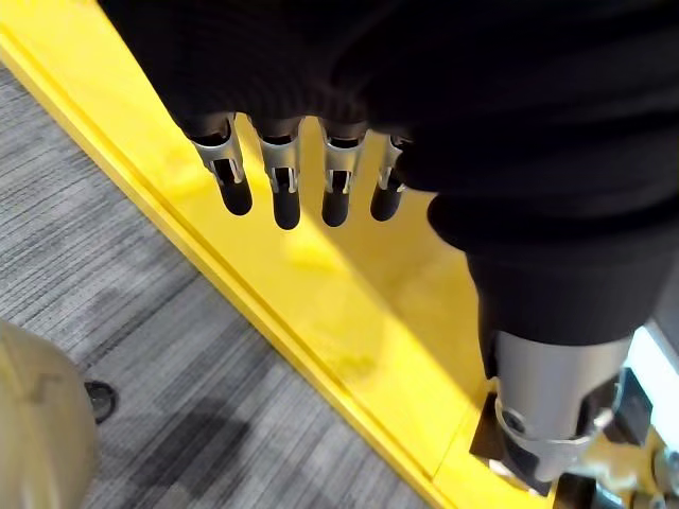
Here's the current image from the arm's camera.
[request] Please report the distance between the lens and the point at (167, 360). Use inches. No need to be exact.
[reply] Its depth is about 20in.
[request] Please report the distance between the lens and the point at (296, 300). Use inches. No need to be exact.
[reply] Its depth is about 16in.
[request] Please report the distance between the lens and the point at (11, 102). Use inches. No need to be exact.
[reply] Its depth is about 19in.
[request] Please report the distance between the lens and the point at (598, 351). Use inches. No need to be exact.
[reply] Its depth is about 3in.
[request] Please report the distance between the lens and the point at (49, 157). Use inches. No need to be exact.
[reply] Its depth is about 20in.
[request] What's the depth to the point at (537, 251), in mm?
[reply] Depth: 61mm.
